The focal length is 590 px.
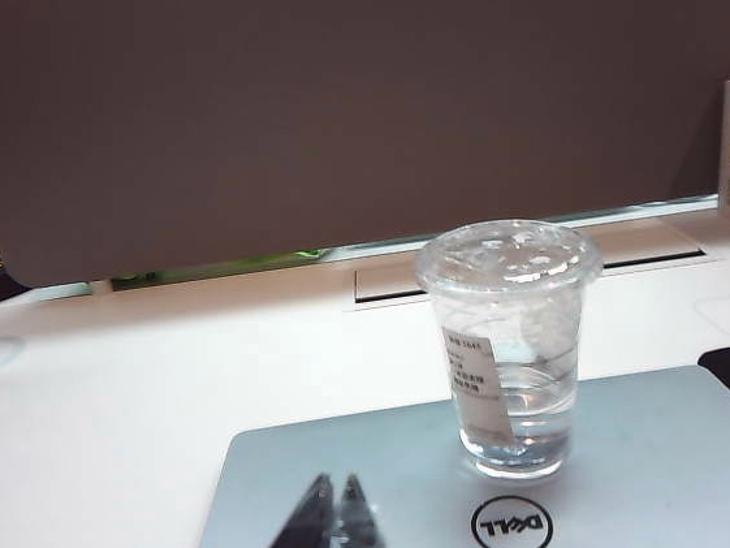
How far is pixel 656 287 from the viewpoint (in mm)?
569

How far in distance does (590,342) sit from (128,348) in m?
0.450

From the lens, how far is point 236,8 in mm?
650

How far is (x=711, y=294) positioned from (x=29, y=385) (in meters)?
0.642

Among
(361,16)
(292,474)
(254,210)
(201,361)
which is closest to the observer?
(292,474)

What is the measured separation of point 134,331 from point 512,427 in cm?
46.6

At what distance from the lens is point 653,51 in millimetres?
645

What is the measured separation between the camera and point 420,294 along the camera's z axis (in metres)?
0.636

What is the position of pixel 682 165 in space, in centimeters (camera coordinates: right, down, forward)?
(38.5, -13.1, 69.9)

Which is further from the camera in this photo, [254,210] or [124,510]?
[254,210]

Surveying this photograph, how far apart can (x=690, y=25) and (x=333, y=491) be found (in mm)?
617

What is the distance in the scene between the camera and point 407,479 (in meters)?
0.348

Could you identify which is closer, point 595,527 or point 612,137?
point 595,527

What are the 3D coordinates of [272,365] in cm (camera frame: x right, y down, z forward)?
(-8.3, 8.2, 54.2)

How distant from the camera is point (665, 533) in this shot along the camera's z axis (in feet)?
0.936

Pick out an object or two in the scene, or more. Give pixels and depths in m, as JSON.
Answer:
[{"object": "laptop lid", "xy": [657, 469], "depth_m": 0.324}, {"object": "coffee cup", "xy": [512, 345], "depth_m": 0.305}]

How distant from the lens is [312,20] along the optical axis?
65.0 cm

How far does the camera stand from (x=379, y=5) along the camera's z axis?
2.101 feet
